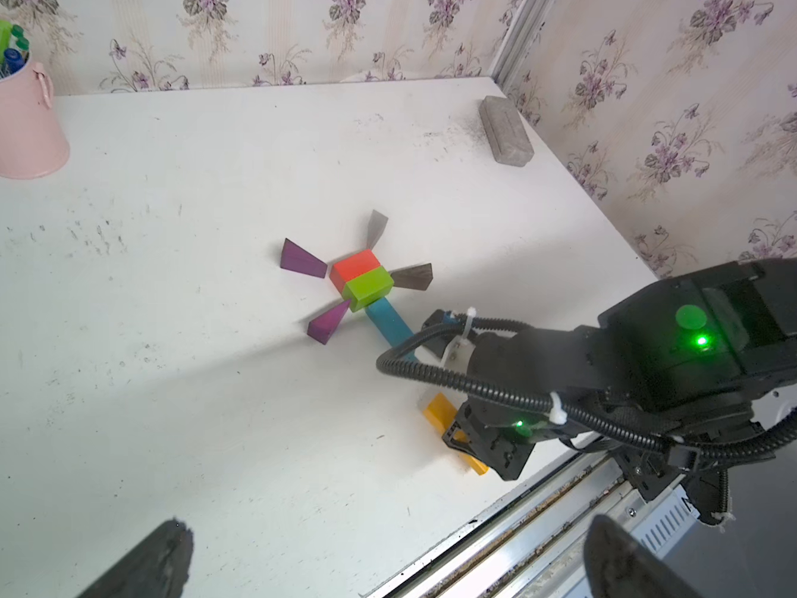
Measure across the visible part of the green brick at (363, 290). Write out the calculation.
Real span ≈ 6.6 cm
Edge pixels: (345, 299), (391, 277)
Span in the image = √((391 - 345)² + (299 - 277)²) = 51 px
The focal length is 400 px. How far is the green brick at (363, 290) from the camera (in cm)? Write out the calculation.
Depth = focal length × real span / span in the image = 400 × 6.6 / 51 = 51.8 cm
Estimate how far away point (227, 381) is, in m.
0.433
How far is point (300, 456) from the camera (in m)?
0.417
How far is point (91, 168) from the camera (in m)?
0.512
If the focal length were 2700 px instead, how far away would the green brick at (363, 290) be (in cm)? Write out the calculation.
Depth = focal length × real span / span in the image = 2700 × 6.6 / 51 = 349.4 cm
